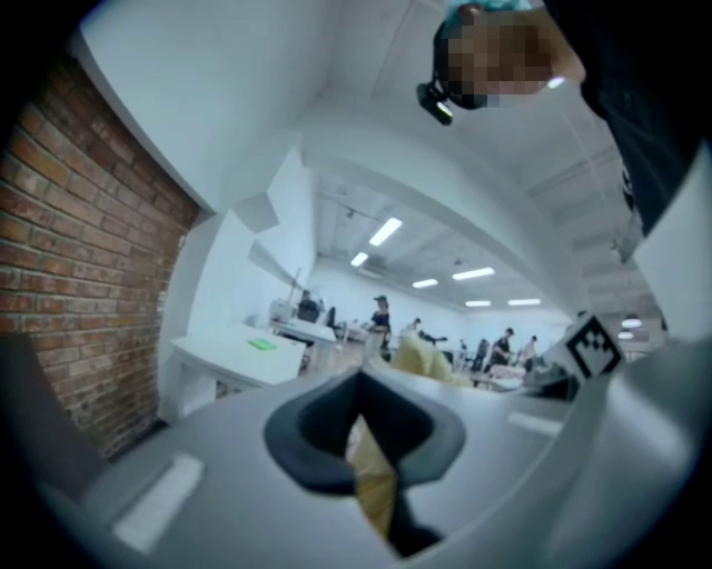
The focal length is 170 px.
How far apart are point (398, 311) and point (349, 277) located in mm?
1950

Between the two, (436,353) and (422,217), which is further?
(422,217)

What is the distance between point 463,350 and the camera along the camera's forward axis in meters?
5.120

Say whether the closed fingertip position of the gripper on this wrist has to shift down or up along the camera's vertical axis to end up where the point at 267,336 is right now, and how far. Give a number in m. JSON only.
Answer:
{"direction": "down", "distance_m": 0.346}

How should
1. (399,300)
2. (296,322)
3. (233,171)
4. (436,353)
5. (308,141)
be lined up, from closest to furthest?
1. (436,353)
2. (233,171)
3. (308,141)
4. (296,322)
5. (399,300)

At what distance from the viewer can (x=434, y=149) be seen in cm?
123.1

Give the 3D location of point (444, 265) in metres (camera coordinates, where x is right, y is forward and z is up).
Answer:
(2.478, 4.418, 0.574)

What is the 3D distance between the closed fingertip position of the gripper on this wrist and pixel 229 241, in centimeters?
106.8

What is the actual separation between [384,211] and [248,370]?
3.166 meters

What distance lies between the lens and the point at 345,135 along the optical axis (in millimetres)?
1018

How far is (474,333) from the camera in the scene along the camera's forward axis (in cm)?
518.5

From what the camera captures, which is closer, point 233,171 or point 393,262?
point 233,171

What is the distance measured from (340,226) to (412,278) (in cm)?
299.1

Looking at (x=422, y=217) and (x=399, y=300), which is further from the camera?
(x=399, y=300)

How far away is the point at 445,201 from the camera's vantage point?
1.179 metres

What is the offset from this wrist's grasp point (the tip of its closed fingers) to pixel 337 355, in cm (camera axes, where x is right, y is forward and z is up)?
(-48.3, 381.4, -166.9)

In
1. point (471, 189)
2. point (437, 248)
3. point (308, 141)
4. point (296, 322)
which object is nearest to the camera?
point (308, 141)

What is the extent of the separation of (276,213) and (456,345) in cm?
663.0

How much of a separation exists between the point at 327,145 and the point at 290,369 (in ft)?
4.753

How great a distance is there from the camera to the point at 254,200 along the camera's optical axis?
773 millimetres

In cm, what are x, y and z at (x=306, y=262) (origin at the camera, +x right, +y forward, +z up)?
(-126.9, 409.1, 56.5)

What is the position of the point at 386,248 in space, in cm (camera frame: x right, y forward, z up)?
(81.8, 452.5, 102.2)

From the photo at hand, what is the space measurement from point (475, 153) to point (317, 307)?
345.3 centimetres

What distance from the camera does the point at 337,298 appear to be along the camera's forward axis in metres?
5.326

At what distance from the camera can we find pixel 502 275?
373.4 centimetres

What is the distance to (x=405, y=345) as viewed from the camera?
0.165 m

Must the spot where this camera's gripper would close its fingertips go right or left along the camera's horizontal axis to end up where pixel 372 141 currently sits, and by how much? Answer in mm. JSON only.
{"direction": "right", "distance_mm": 110}
